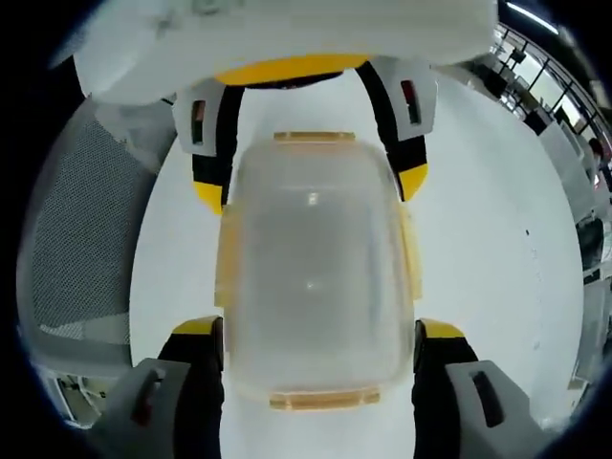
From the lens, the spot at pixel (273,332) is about 13.8 centimeters away.
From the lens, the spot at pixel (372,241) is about 16.4 centimeters away.
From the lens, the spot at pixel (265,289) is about 14.8 centimeters away.
